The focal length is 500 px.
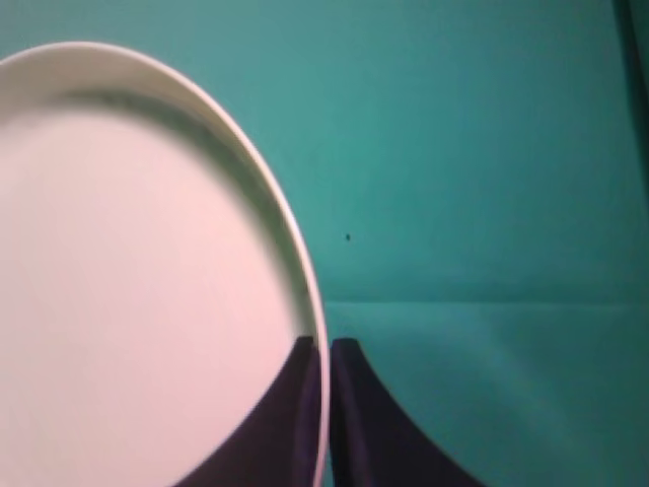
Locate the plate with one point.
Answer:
[133, 285]

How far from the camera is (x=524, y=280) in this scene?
31.3cm

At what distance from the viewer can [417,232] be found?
1.029 ft

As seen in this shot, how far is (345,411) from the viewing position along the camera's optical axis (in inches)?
3.24

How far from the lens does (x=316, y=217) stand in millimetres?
312

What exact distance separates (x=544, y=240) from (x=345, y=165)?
0.439ft

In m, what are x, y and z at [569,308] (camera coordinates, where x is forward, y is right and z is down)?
(0.311, 0.151, 0.052)

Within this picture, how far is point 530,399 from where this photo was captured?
12.06 inches

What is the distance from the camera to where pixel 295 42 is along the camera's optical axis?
12.64 inches

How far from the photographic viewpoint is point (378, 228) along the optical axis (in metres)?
0.313

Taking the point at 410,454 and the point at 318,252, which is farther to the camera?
the point at 318,252

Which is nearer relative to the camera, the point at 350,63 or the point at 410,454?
the point at 410,454

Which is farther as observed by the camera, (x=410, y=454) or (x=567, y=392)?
(x=567, y=392)

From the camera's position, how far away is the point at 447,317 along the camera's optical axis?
1.016ft

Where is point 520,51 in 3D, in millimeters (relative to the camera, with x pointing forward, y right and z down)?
(325, 126, -113)

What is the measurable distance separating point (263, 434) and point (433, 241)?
9.90 inches

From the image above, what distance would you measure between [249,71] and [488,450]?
0.277 meters
